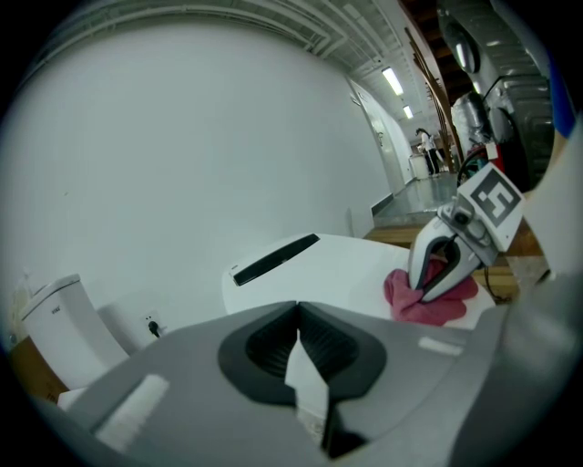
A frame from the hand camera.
Camera-wise, the lid at pixel (329, 261) or the spot at pixel (249, 233), which is closer?
lid at pixel (329, 261)
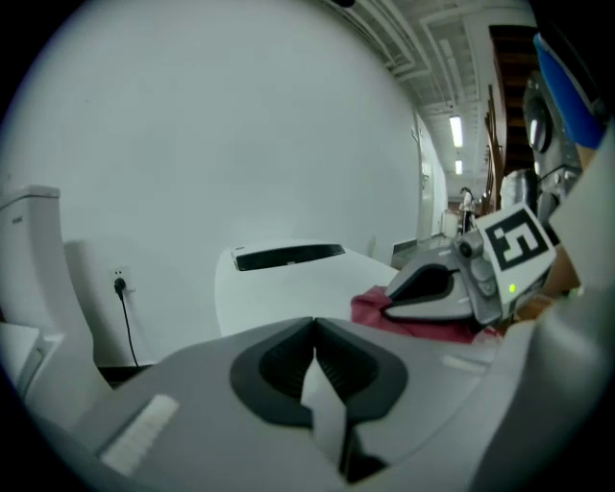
Camera-wise, the spot at pixel (337, 335) or the cloth at pixel (376, 308), which is closer?
spot at pixel (337, 335)
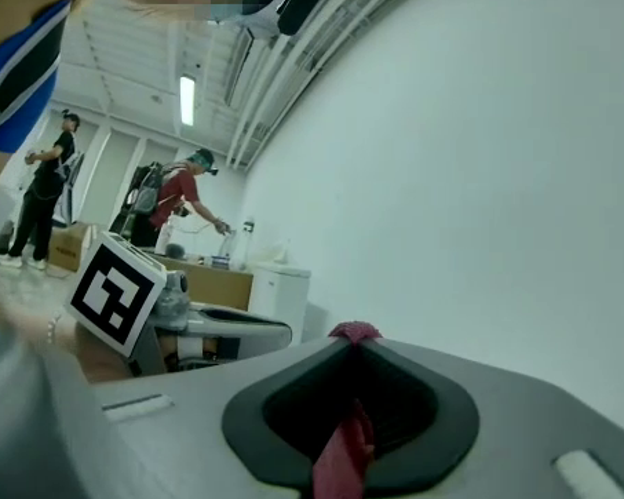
Camera-wise, the spot at pixel (300, 174) or the spot at pixel (529, 167), which is closer?
spot at pixel (529, 167)
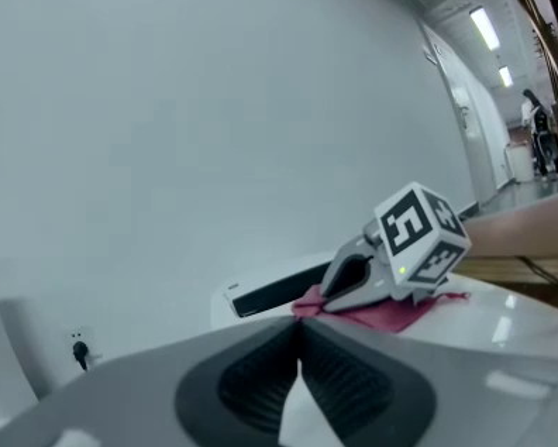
Camera-wise, the cloth at pixel (386, 312) or the spot at pixel (295, 277), which is closer?
cloth at pixel (386, 312)
